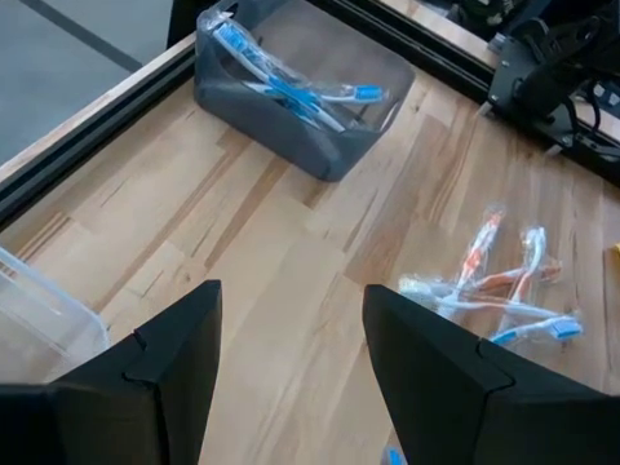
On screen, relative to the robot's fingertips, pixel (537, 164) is higher.
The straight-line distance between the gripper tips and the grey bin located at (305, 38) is 18 in.
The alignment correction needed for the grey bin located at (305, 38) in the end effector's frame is 2 in to the right and 4 in up.
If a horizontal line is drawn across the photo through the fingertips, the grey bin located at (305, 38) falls above it.
